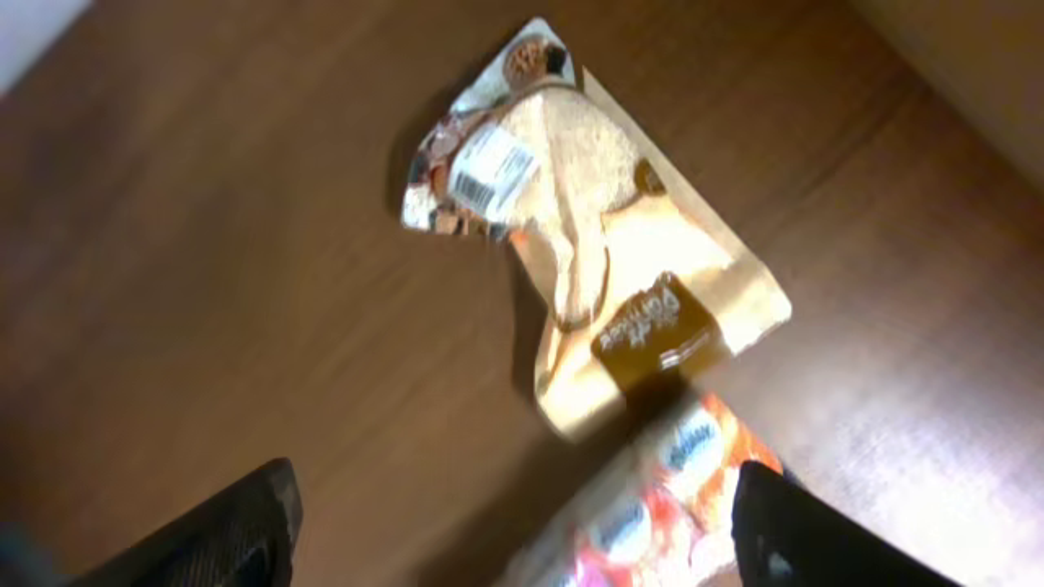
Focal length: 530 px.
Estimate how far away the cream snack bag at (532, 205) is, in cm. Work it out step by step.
True span: about 20.3 cm
Edge pixels: (449, 113), (679, 368)
Span in pixels = sqrt((679 - 449)^2 + (368 - 113)^2) = 343 px
Depth = focal length * true span / span in pixels = 530 * 20.3 / 343 = 31.4 cm
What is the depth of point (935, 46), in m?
0.311
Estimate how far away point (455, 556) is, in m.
0.332
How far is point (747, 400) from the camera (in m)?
0.323
